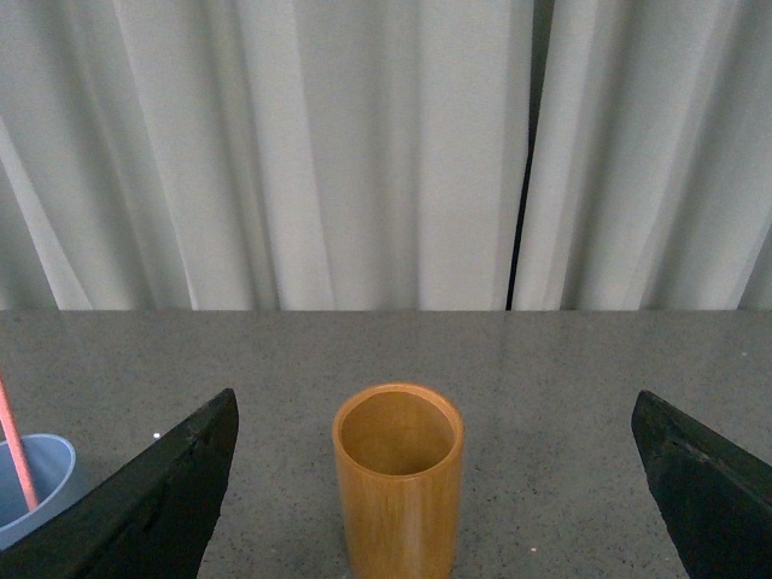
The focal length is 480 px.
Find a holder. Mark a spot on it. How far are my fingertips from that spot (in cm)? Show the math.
Where the fingertips would meet: at (424, 403), depth: about 10.0 cm
Holder: at (398, 481), depth: about 28.2 cm
Forward = object depth - fingertip depth = 28.2 - 10.0 = 18.2 cm
Right of the fingertips: about -0.1 cm
Down from the fingertips: about 8.7 cm
Distance = sqrt(forward^2 + right^2 + down^2) = sqrt(18.2^2 + (-0.1)^2 + 8.7^2) = 20.2 cm
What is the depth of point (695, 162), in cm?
59.9
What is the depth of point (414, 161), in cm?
58.5
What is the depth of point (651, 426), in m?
0.093
